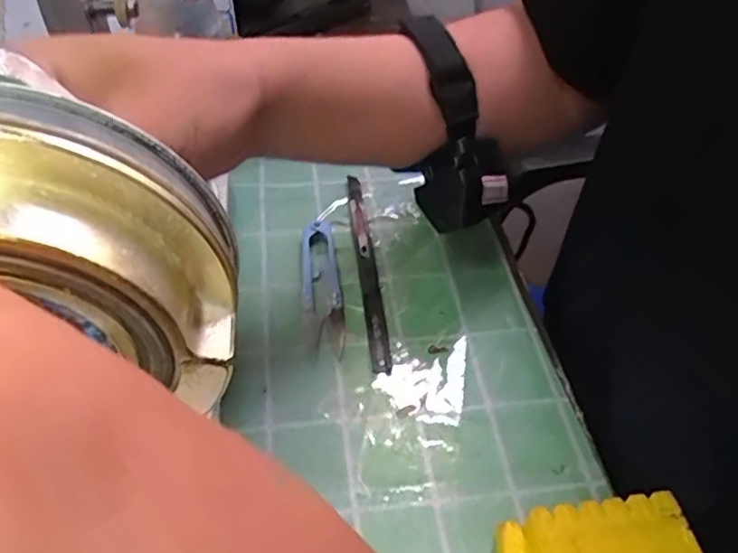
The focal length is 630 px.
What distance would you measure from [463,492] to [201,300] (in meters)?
0.176

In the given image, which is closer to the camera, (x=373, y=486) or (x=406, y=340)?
(x=373, y=486)

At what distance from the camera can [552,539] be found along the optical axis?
0.880 feet

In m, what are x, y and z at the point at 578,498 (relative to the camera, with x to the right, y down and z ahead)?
(0.102, 0.108, 0.308)

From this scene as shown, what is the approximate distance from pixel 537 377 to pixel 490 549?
0.102 m

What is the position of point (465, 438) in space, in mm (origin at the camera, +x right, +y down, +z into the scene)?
(49, 83, 323)

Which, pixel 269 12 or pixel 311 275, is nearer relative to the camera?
pixel 311 275

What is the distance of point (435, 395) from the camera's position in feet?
1.108

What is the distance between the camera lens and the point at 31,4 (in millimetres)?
512

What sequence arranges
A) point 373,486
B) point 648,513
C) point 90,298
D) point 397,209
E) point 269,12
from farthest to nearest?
point 269,12, point 397,209, point 373,486, point 648,513, point 90,298

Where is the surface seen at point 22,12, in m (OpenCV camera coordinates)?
(-0.283, -0.216, 0.514)

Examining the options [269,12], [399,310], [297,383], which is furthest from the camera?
[269,12]

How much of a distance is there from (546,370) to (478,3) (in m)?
0.453

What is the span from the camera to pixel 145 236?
6.78 inches

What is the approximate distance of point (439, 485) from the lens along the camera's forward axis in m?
0.305

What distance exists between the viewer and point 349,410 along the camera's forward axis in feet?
1.093

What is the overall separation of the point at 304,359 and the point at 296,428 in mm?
44

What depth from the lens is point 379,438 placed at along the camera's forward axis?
32.2 cm

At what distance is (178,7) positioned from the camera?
0.416 meters

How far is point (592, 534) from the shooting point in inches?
10.52

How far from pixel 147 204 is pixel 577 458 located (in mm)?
249

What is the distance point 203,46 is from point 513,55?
20.2 cm

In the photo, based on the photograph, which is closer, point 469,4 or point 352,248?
point 352,248
